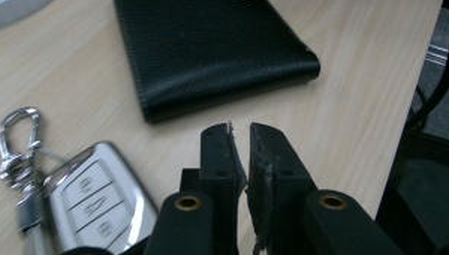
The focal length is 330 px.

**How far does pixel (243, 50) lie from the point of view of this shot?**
18.3cm

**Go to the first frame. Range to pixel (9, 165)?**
15.0cm

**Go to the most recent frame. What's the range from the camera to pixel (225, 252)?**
7.4cm

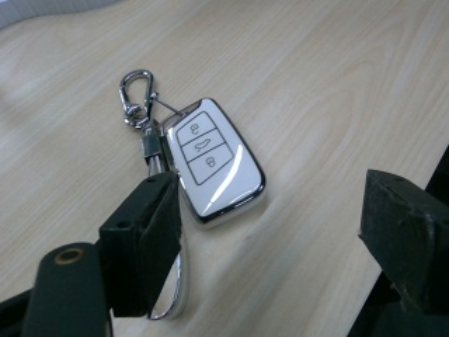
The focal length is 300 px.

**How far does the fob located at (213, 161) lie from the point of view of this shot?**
15.1cm

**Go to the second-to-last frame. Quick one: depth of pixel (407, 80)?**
20.1cm

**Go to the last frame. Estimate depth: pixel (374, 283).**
13.0cm

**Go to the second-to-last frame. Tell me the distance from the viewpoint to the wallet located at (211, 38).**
19.0cm

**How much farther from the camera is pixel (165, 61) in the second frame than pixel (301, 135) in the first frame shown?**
3.3cm

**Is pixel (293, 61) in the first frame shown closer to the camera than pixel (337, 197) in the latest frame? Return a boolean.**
False

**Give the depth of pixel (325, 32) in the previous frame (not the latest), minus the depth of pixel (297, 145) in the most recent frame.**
5.9cm

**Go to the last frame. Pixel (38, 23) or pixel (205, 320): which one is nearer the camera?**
Pixel (205, 320)

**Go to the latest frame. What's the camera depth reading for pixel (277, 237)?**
14.3cm

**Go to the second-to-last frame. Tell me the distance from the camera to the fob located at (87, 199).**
13.1cm

